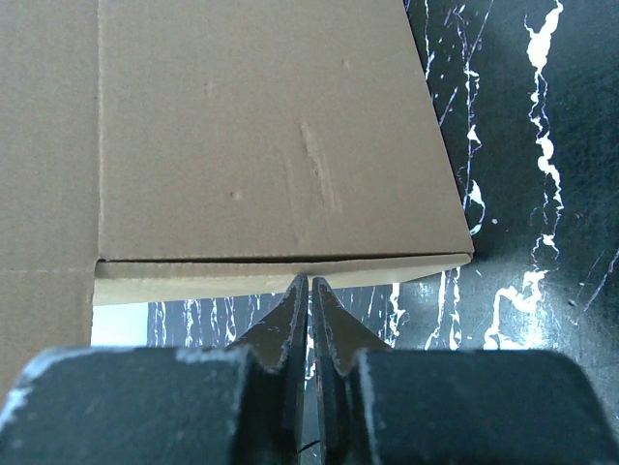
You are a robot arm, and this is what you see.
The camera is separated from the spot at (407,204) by 19.0 cm.
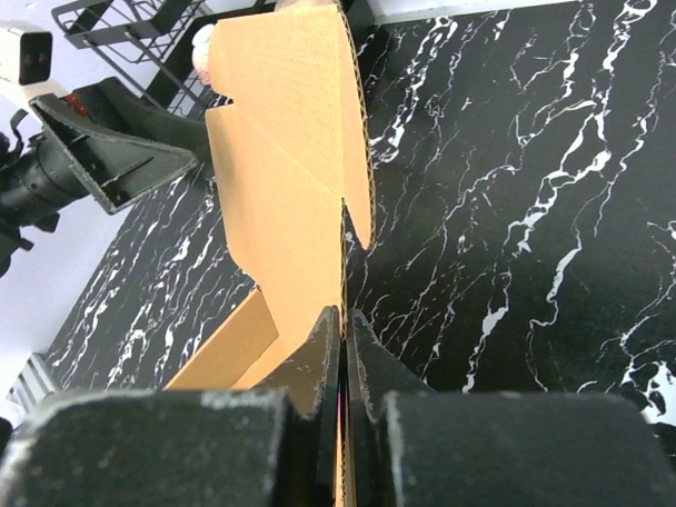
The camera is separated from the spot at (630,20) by 39.6 cm.
